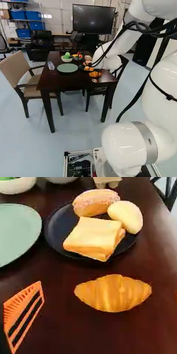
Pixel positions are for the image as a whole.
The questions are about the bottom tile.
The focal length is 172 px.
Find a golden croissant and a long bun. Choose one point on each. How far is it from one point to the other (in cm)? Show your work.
Golden croissant: at (113, 293), depth ≈ 29.7 cm
Long bun: at (94, 201), depth ≈ 46.7 cm
Difference in the image plane ≈ 21.1 cm
Depth difference = 46.7 - 29.7 = 17.0 cm
Total distance = √(difference in the image plane² + depth difference²) = √(21.1² + 17.0²) = 27.1 cm
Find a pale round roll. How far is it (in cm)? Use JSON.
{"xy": [128, 216], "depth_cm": 42.8}
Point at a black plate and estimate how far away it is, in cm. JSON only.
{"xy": [51, 236], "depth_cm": 43.4}
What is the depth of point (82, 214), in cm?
48.1
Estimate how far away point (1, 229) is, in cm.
45.0
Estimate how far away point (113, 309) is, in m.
0.299
